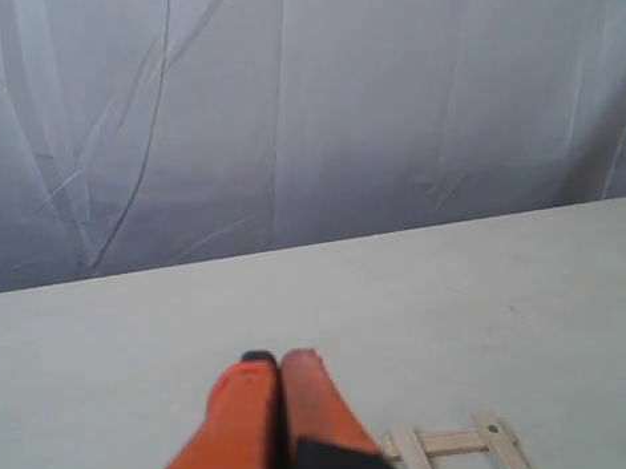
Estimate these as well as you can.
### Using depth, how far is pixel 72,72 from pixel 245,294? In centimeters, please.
31

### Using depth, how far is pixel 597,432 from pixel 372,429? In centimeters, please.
19

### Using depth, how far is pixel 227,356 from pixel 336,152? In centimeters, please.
38

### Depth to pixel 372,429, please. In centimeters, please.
56

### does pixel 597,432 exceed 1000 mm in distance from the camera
No.

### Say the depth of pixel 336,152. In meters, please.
0.90

